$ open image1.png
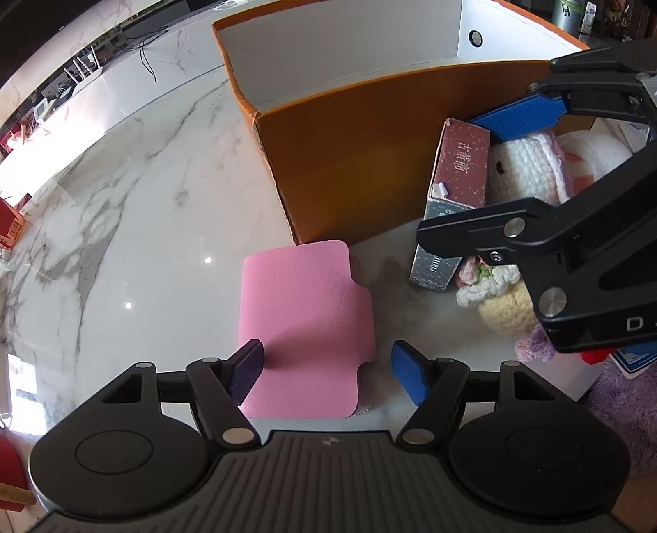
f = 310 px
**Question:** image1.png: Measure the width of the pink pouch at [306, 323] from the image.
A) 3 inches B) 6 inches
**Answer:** A)

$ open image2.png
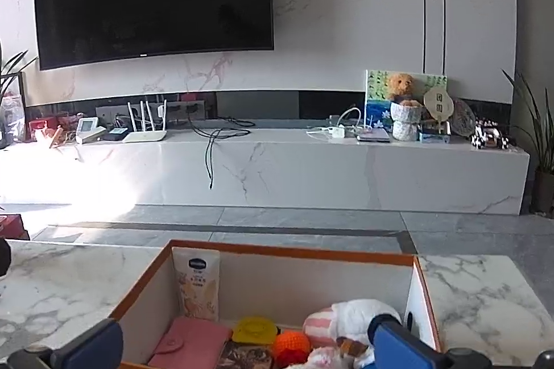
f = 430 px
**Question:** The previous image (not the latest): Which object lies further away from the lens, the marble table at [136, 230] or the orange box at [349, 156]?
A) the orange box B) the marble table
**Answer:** B)

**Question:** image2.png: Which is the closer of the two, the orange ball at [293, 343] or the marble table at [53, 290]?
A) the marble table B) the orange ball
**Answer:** B)

